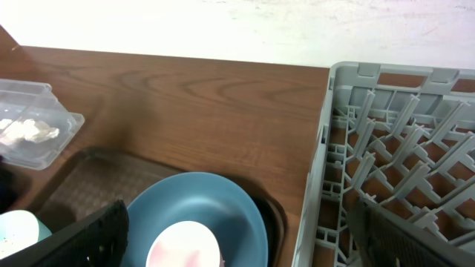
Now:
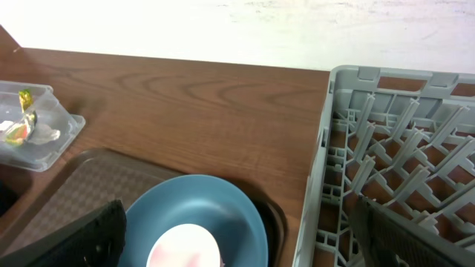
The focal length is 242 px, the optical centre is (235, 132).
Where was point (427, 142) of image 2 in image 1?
[427, 139]
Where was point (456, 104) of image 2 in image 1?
[456, 100]
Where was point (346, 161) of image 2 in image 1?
[346, 158]
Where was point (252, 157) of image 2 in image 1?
[252, 154]
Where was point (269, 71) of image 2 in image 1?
[269, 68]
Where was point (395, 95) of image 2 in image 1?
[395, 91]
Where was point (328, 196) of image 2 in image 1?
[328, 193]
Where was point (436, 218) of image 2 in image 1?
[436, 214]
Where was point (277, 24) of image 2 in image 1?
[277, 20]
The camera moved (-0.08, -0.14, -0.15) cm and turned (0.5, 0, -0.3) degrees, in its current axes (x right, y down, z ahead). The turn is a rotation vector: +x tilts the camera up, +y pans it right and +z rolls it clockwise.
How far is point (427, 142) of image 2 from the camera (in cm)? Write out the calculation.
In image 1: (427, 139)
Lens distortion: small
Corrected for the turn = (427, 139) rotated by (-0.5, 0, 0.3) degrees = (427, 142)
Shift in x = 427 - 427 = 0 px, too small to triangulate
Depth: about 35.9 cm
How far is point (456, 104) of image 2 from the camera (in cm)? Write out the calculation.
In image 1: (456, 100)
Lens distortion: small
Corrected for the turn = (456, 100) rotated by (-0.5, 0, 0.3) degrees = (456, 103)
Shift in y = 103 - 104 = -1 px, too small to triangulate
Depth: about 34.4 cm
